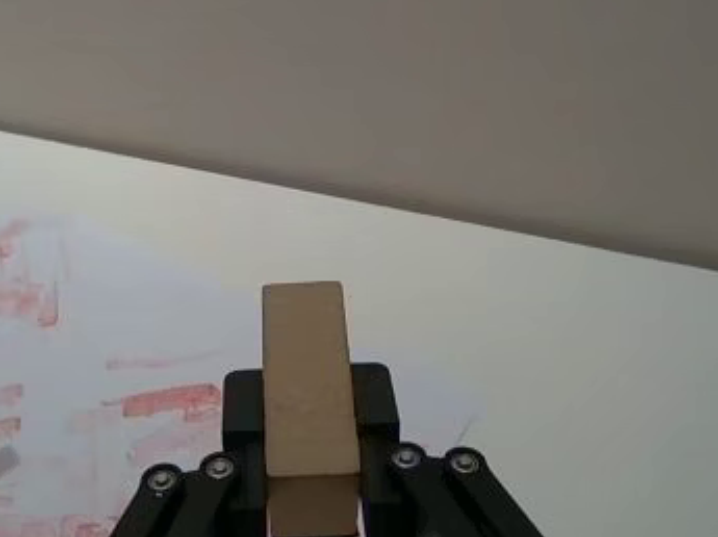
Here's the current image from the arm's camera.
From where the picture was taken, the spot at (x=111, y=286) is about 0.41 meters away.
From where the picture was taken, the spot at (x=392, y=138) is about 0.47 meters away.
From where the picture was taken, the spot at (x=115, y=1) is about 0.47 meters away.
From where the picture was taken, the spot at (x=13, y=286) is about 0.41 meters away.
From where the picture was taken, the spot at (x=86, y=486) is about 0.32 meters away.
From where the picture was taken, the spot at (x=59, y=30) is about 0.49 meters away.
